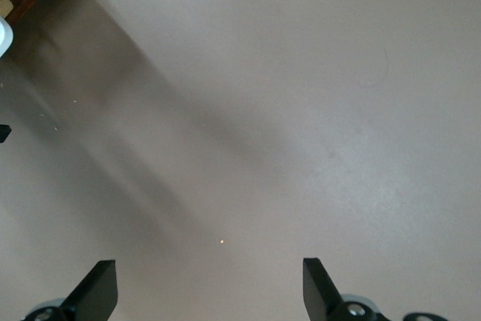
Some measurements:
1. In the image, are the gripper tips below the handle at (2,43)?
Yes.
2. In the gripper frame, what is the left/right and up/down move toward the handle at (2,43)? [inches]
Move the gripper 9.0 in left and 6.0 in up.
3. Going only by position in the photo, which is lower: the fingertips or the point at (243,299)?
In the photo, the point at (243,299) appears lower than the fingertips.
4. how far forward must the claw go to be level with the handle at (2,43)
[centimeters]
Looks like 19.0 cm.
